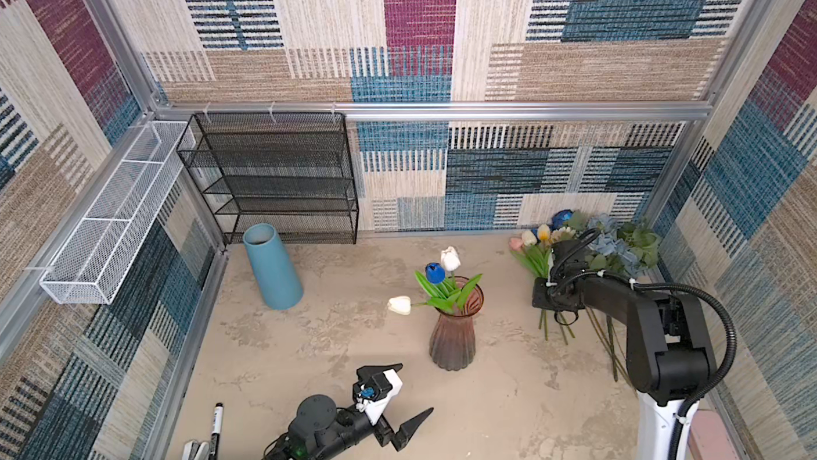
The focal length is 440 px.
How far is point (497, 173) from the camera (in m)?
1.142
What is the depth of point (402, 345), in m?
1.018
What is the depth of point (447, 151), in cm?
109.1
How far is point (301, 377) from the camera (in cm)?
96.3
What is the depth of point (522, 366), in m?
0.983
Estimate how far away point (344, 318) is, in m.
1.059
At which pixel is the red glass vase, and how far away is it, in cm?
(452, 346), 102.9 cm
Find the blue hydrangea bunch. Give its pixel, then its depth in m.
(615, 245), 1.083 m
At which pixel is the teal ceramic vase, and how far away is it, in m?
(282, 288), 1.050 m
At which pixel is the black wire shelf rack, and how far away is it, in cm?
(288, 175), 112.7 cm
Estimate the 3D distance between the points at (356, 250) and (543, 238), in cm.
50.2
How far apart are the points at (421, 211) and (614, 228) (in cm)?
50.9
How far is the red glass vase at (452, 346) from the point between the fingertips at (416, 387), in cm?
26.5
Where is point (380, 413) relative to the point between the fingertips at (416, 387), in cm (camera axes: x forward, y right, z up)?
-9.2, -5.6, -1.8
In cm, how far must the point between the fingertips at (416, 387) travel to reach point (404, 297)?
15.9
